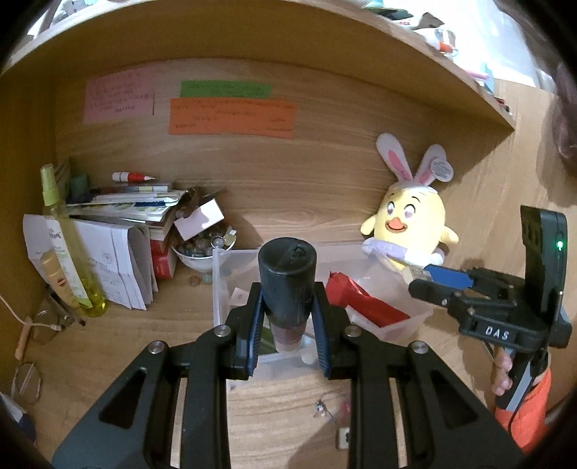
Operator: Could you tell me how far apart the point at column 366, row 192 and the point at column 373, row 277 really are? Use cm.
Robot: About 18.7 centimeters, straight-line.
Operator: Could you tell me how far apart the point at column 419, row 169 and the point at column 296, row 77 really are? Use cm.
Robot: About 30.1 centimeters, straight-line.
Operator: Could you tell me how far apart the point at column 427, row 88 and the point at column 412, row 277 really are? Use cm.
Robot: About 31.6 centimeters, straight-line.
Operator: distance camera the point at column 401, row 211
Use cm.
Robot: The depth is 36.8 centimeters.
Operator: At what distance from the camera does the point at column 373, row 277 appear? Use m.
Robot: 0.358 meters.
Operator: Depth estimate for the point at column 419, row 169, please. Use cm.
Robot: About 39.2 centimeters.
